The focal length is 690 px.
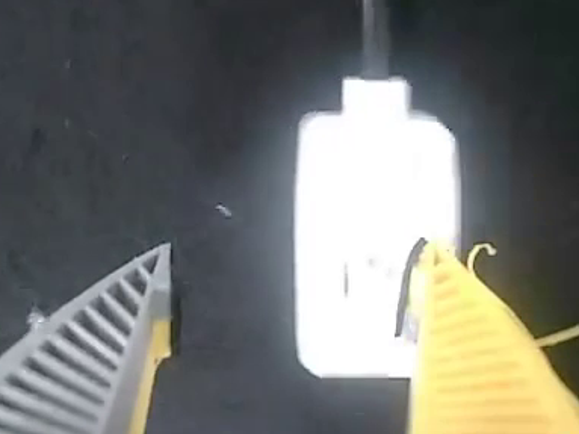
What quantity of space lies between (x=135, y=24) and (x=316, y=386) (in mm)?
91

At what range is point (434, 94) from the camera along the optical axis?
14.4 centimetres

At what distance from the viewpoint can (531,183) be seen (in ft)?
0.490

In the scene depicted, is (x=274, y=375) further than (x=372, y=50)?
Yes

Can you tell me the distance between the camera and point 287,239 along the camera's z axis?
15.3cm

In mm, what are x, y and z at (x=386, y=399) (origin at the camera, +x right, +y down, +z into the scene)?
(22, 42, 164)

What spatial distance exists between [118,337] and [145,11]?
70 millimetres

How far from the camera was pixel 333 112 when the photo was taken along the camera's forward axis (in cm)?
14.4

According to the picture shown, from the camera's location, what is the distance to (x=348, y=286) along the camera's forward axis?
132 mm

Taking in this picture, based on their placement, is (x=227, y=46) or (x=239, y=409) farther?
(x=239, y=409)

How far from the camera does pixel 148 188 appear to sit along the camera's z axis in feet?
0.490

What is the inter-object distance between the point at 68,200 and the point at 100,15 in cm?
4.1

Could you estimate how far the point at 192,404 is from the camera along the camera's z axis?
165mm

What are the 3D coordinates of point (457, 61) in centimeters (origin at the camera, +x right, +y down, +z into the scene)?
(3.5, -3.2, 14.2)

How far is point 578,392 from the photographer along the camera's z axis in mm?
163

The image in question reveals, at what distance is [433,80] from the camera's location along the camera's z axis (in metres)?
0.143

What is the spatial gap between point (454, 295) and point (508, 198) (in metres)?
0.046

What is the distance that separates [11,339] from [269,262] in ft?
0.209

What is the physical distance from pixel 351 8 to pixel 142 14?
0.043m

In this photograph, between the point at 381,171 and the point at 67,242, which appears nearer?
the point at 381,171

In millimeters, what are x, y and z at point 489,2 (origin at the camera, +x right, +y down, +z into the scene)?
(40, -43, 138)
